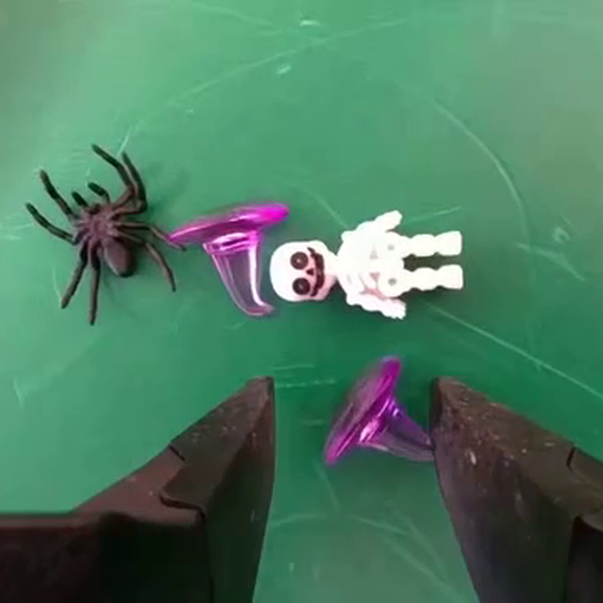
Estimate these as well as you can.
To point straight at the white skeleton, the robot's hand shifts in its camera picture up.
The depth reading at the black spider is 11.4 cm.
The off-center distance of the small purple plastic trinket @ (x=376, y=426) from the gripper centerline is 0.4 cm right.
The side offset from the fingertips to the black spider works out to 5.1 cm left.
